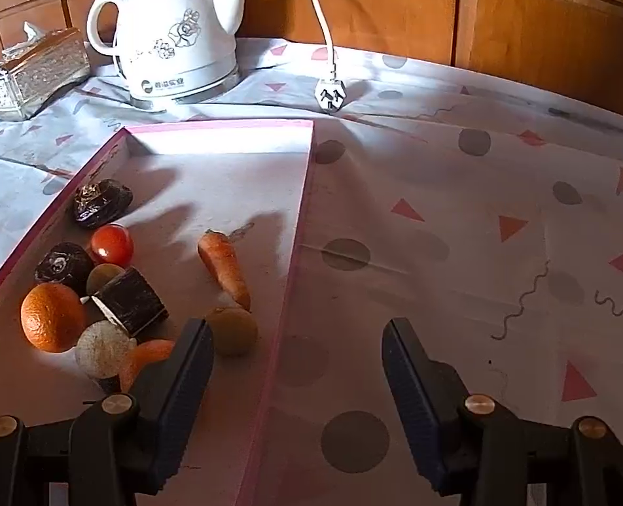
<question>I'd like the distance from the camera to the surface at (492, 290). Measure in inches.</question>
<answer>approx. 9.2 in</answer>
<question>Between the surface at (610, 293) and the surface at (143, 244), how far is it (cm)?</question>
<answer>approx. 33.1 cm</answer>
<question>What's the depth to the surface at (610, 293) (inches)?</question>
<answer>approx. 9.0 in</answer>
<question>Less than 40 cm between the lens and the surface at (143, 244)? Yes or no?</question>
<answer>yes</answer>
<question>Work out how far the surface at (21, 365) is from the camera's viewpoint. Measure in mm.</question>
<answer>approx. 187 mm</answer>
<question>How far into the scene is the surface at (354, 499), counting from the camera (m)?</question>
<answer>approx. 0.150 m</answer>
